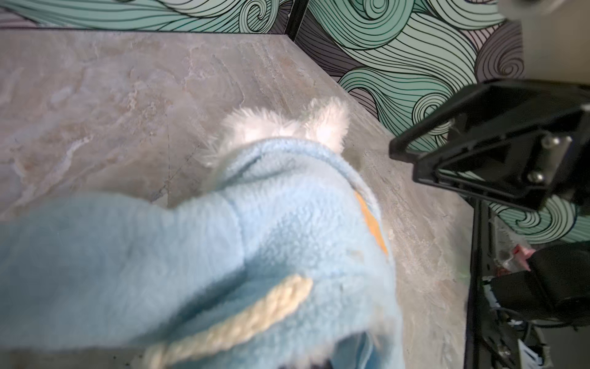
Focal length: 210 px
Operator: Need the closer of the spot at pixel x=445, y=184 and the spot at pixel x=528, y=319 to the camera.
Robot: The spot at pixel x=445, y=184.
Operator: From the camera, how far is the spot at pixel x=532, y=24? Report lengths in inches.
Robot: ~4.8 in.
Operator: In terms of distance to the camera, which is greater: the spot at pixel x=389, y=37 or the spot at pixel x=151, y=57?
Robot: The spot at pixel x=389, y=37.
